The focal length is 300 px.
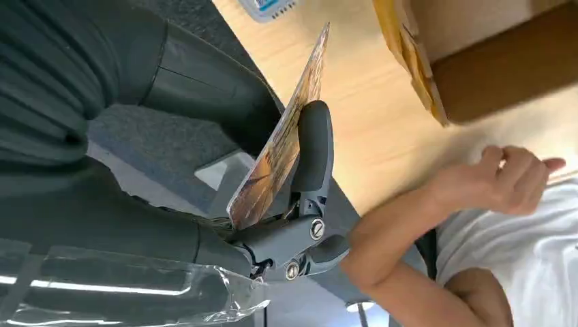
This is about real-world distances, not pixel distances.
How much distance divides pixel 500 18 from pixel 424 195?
10.62 inches

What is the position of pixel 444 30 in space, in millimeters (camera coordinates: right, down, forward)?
(115, -100, 216)

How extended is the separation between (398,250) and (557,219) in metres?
0.37

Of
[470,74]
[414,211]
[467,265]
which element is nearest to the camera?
[470,74]

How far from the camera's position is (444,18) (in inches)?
8.40

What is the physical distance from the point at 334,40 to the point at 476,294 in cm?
55.6

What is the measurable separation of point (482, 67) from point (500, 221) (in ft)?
1.83

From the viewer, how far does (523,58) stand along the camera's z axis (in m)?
0.19

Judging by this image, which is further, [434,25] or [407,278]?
[407,278]

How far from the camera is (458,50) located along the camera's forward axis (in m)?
0.22

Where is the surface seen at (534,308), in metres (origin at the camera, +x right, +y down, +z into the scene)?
(0.444, 0.260, 0.531)

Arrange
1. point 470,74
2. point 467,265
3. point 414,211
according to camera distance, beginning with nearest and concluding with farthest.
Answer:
1. point 470,74
2. point 414,211
3. point 467,265

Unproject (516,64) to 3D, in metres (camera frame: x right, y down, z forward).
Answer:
(0.146, -0.065, 0.187)

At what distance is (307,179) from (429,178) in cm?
39.6

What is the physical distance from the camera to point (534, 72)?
0.18 m

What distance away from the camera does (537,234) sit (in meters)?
0.57

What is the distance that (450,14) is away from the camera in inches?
8.35

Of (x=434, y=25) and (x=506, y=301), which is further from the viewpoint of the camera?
(x=506, y=301)

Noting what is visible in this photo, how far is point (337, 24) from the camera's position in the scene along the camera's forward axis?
0.26 m

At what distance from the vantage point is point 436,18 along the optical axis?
8.42 inches

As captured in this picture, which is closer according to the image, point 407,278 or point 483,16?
point 483,16

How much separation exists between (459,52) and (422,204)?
0.26 m

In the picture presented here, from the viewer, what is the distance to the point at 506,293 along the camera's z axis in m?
0.54
